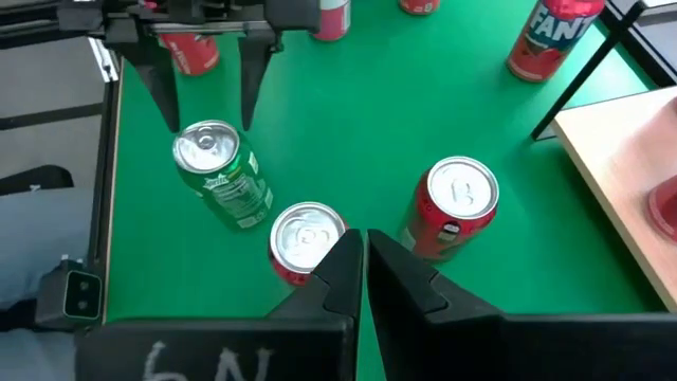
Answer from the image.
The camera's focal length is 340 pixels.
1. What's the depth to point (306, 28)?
24.7 centimeters
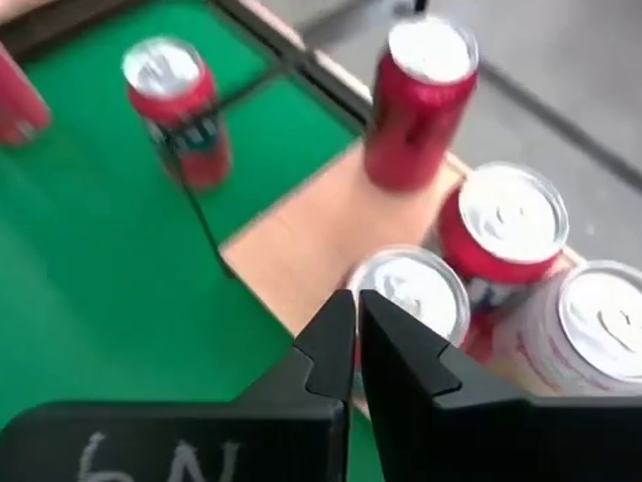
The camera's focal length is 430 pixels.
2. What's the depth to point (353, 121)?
44.8 centimeters
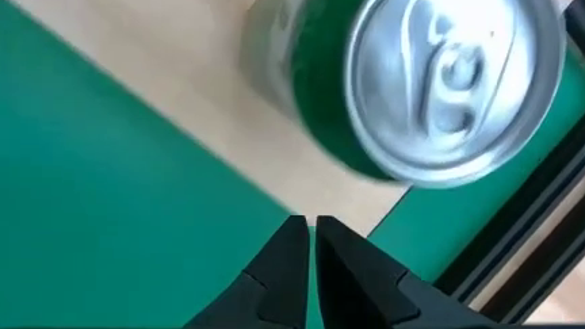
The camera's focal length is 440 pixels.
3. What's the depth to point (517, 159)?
31.9 centimeters
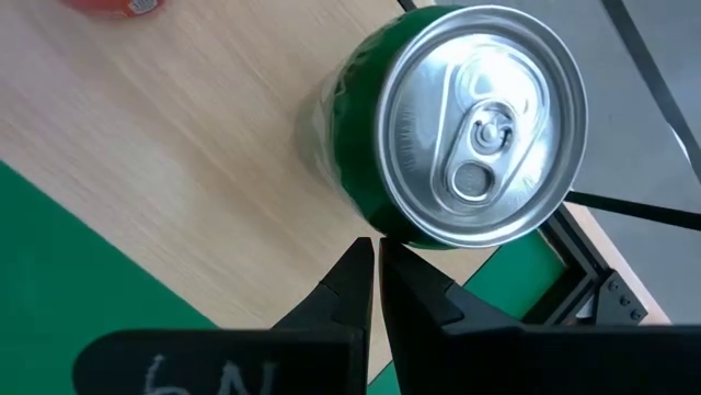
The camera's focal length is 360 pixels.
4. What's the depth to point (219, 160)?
18.4 centimeters
